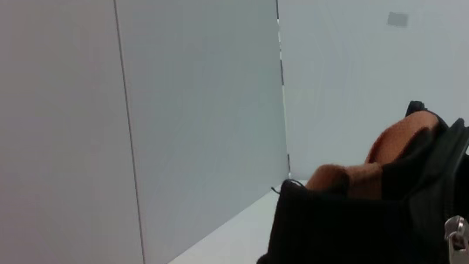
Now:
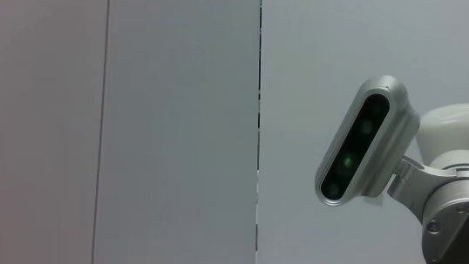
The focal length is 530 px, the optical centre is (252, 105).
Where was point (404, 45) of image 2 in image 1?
out of view
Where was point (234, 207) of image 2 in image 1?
[261, 43]
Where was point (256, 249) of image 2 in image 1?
[286, 82]
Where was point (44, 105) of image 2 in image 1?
out of view
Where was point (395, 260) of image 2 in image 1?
[425, 76]
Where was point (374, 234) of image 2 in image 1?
[403, 54]
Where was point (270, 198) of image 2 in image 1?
[296, 31]
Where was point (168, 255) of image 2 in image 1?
[202, 90]
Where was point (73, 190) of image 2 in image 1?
[100, 28]
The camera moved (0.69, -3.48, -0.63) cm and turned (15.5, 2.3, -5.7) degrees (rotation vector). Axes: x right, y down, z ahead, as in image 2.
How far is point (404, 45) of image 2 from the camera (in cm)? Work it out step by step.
Match in image 1: out of view, so can't triangulate
Depth ≈ 86.6 cm
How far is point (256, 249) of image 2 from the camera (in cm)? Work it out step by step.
Match in image 1: (286, 82)
Lens distortion: small
Corrected for the turn = (286, 82) rotated by (-15.5, -2.3, 5.7) degrees = (260, 230)
Parallax in y = 230 − 249 = -19 px
Pixels from centre = 230 − 105 = 125 px
Depth = (focal length × move down − pixels from centre × move ahead) ÷ parallax = (530 × (-3.48) − 125 × (-0.63)) ÷ (-19) = (-1844.4 − (-78.75)) ÷ (-19) = -1765.65 ÷ (-19) = 92.9 cm
